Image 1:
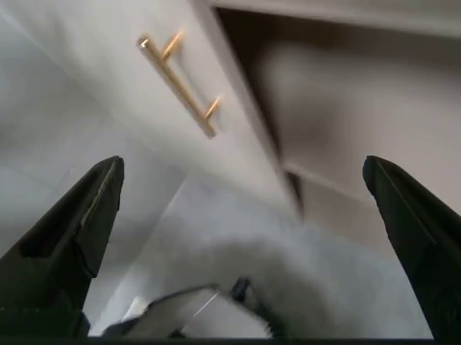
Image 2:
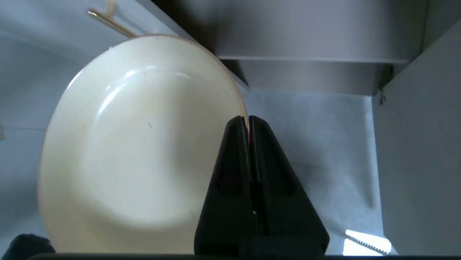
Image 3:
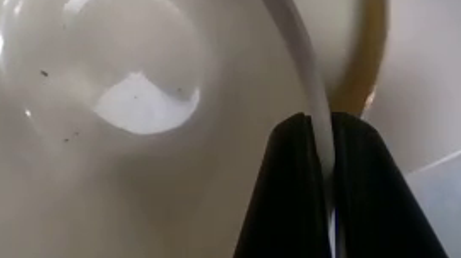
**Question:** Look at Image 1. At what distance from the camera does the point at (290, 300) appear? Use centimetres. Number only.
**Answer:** 82

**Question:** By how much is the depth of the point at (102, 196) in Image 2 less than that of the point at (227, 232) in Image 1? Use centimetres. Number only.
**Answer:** 77

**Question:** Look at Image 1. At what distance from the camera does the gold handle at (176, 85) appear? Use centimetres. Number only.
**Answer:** 31

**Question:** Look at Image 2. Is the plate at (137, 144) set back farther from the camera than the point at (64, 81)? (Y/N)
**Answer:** N

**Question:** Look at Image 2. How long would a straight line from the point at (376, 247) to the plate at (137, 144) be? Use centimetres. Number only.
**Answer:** 96

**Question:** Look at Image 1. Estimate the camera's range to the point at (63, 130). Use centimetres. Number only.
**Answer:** 65

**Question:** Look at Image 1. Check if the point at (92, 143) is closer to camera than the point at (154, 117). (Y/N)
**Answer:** N

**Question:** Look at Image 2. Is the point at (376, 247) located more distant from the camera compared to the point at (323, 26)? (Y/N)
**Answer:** Y

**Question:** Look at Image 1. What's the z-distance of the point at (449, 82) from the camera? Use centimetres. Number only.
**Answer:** 49

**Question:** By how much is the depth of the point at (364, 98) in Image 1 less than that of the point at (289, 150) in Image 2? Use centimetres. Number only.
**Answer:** 40

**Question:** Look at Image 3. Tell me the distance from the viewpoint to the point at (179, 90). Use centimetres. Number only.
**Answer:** 19

